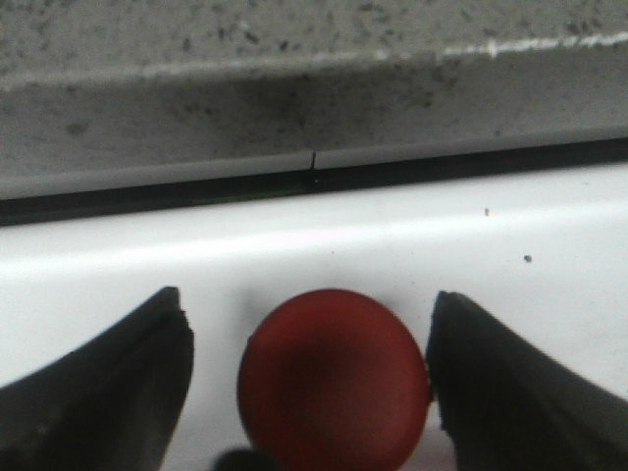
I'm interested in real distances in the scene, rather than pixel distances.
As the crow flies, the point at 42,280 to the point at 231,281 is 0.07 m.
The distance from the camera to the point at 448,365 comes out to 0.10 m.
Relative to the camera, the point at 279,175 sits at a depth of 0.19 m.
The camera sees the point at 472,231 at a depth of 0.19 m.
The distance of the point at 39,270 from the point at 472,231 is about 0.16 m.
